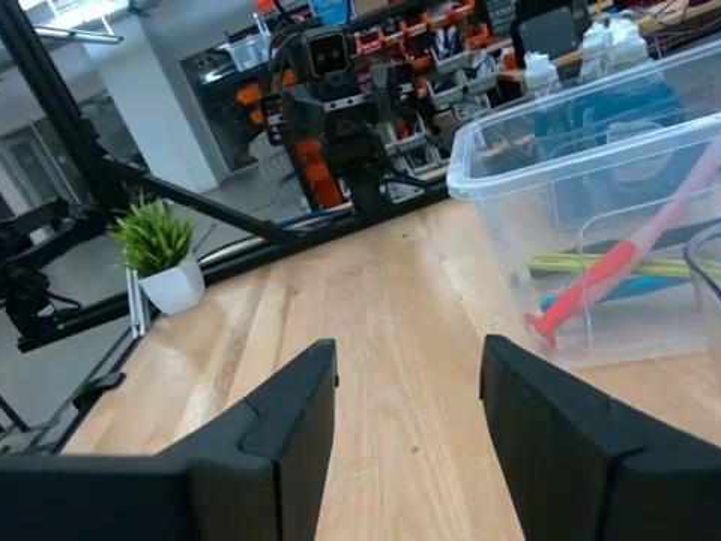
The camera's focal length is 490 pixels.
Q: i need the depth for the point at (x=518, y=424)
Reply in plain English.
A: The z-distance from the camera to the point at (x=518, y=424) is 8.4 centimeters.
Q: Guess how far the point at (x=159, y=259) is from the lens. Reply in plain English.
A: From where the picture was taken, the point at (x=159, y=259) is about 67.3 centimeters away.
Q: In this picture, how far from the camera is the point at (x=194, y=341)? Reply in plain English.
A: From the viewpoint of this photo, the point at (x=194, y=341) is 59.9 centimeters away.
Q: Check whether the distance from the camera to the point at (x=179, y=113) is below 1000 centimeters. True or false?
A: True.
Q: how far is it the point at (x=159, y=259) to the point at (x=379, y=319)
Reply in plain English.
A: The actual distance between the point at (x=159, y=259) and the point at (x=379, y=319) is close to 35.9 centimeters.
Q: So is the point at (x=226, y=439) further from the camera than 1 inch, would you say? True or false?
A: True.
